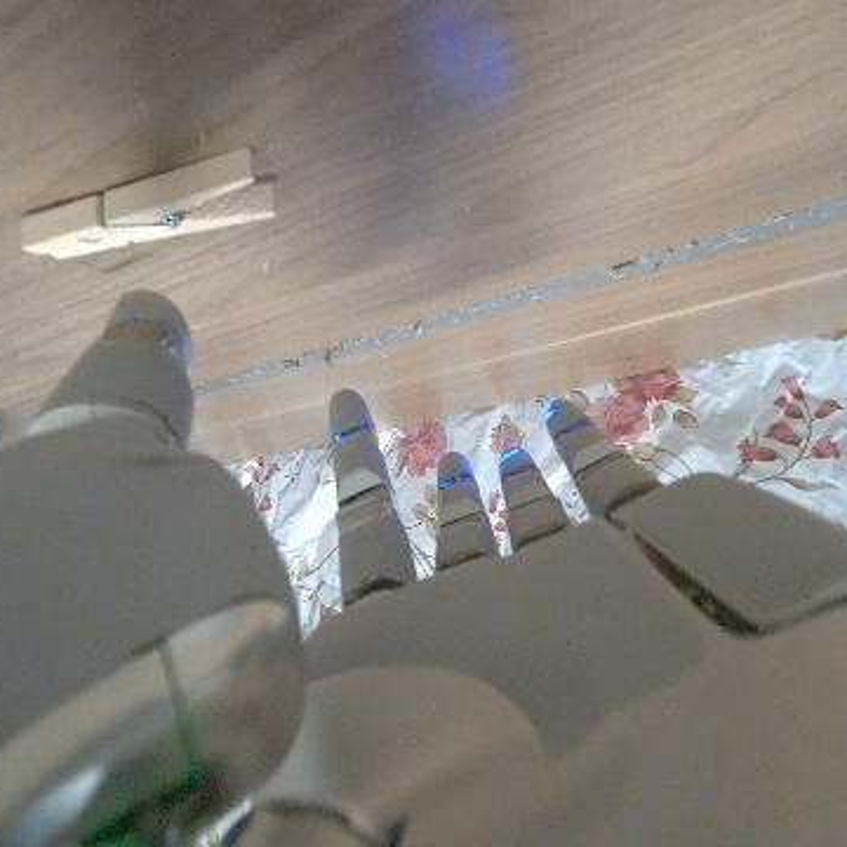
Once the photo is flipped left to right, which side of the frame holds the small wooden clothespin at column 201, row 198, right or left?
right

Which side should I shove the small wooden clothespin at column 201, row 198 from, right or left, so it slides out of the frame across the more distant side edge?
left

